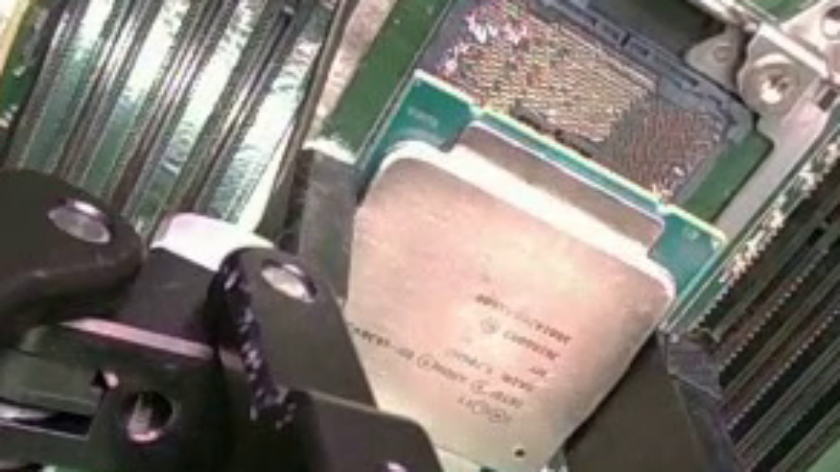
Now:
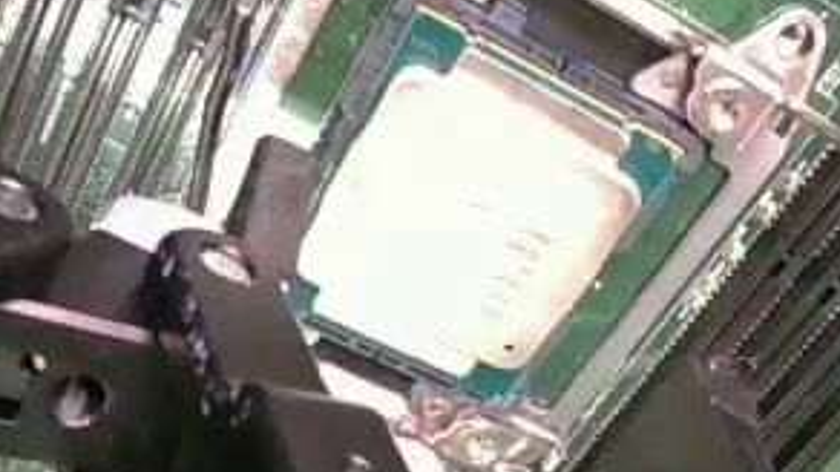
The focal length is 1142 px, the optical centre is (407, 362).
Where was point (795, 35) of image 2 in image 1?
[839, 16]
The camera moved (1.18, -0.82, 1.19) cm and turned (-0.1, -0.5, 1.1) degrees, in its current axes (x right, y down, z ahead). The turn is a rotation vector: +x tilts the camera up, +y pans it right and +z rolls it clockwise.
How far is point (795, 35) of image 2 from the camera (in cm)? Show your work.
Match in image 1: (839, 16)
Lens distortion: small
With the camera's turn undone = (839, 16) rotated by (0.1, 0.5, -1.1) degrees = (844, 4)
Parallax in x = 844 - 795 = 49 px
Pixels from centre = 844 - 407 = 437 px
Depth = (focal length * move right - pixels from centre * move ahead) / parallax = (1142 * 1.18 - 437 * 1.19) / 49 = (1347.56 - 520.03) / 49 = 827.53 / 49 = 16.9 cm
